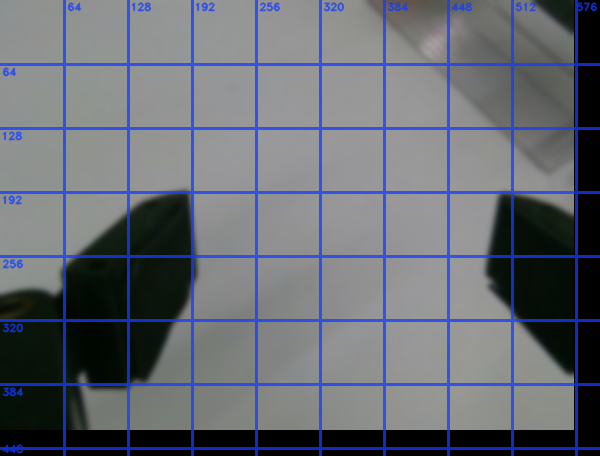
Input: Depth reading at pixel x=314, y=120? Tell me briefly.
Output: Approximately 295 mm.
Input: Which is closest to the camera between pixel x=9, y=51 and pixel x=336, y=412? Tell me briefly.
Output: Closer: pixel x=336, y=412
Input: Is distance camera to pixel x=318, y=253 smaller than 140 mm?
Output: no
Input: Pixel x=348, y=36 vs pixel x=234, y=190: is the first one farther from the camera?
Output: yes
